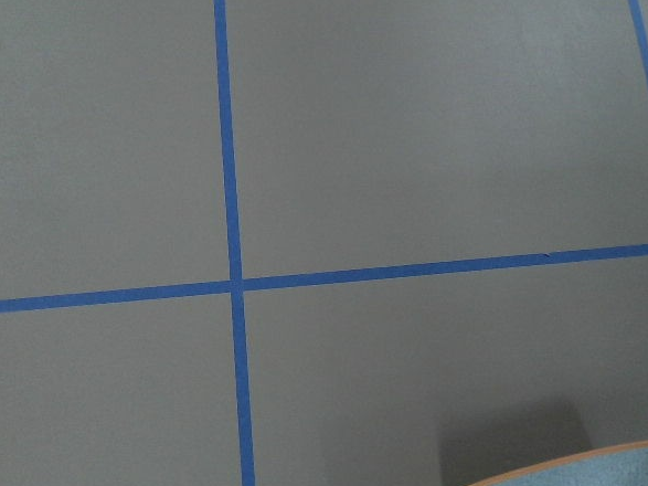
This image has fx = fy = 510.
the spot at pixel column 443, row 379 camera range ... 16.5 inches
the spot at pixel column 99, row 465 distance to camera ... 15.5 inches
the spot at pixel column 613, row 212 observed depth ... 17.9 inches
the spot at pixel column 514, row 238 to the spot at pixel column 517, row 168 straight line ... 2.5 inches
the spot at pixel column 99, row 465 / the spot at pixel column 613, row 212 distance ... 18.8 inches
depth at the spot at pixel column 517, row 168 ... 18.0 inches
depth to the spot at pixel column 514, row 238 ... 17.5 inches
